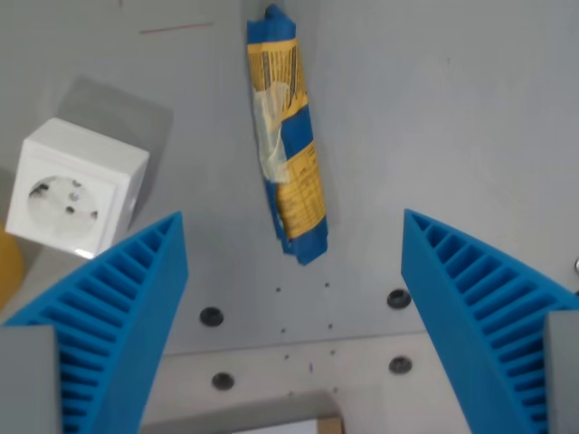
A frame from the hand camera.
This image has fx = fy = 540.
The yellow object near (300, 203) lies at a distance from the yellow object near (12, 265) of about 8.1 inches.
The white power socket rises 2.0 inches from the tabletop.
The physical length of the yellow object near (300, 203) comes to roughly 2.0 inches.
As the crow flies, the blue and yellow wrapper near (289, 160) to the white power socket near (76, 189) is 5.1 inches.
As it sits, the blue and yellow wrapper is 1.4 inches tall.
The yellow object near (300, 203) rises 1.4 inches from the tabletop.
